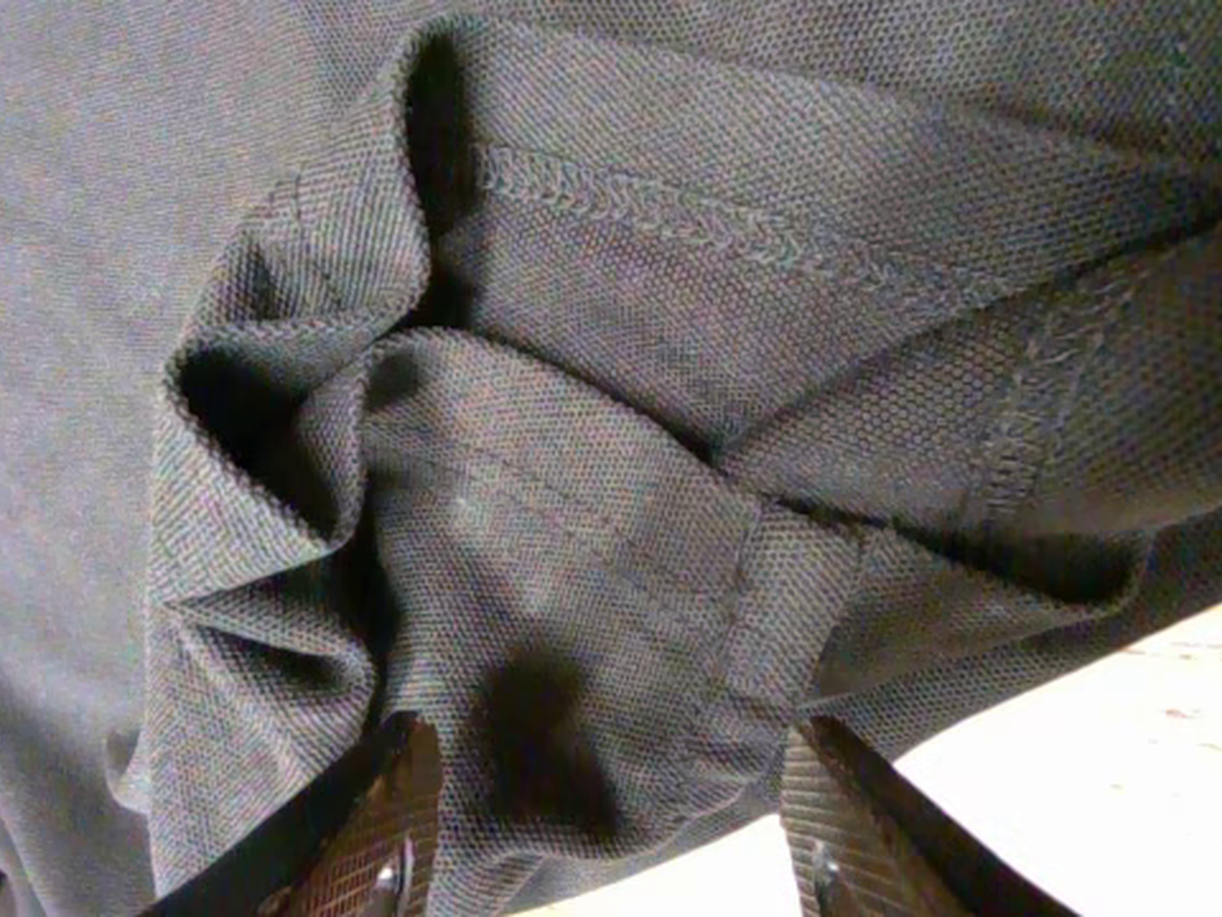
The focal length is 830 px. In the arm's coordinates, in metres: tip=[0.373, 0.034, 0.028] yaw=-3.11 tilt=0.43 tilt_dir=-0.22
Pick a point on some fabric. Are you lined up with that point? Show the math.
Fabric: at (612, 380)
Going straight down, the gripper lands at: (665, 675)
Error right in the image ≈ -0.011 m
Error up in the image ≈ 0.037 m
Image right, in the arm's axes = (cos(yaw), sin(yaw)) = (cos(-3.11), sin(-3.11)) = (-1.000, -0.032)
Image up, in the arm's axes = (-sin(yaw), cos(yaw)) = (0.032, -1.000)
Move = error right · image right + error up · image up = -0.011 · (-1.000, -0.032) + 0.037 · (0.032, -1.000) = (0.012, -0.037) m
Target = tip + move = (0.373, 0.034) + (0.012, -0.037) = (0.385, -0.003) m
Distance to move = √(0.012² + (-0.037)²) = 0.039 m
Lined up (within 0.02 m)? 0.039 ≥ 0.02, so no
